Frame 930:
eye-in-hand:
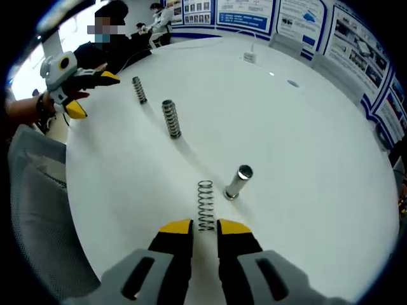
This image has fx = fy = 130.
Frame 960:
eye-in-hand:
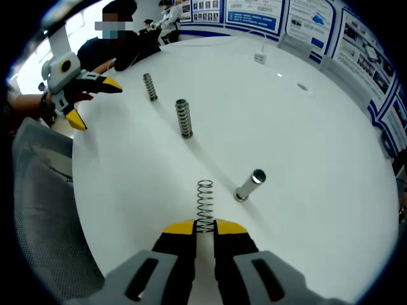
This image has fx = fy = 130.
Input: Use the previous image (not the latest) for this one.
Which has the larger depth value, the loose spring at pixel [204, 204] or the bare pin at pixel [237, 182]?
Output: the loose spring
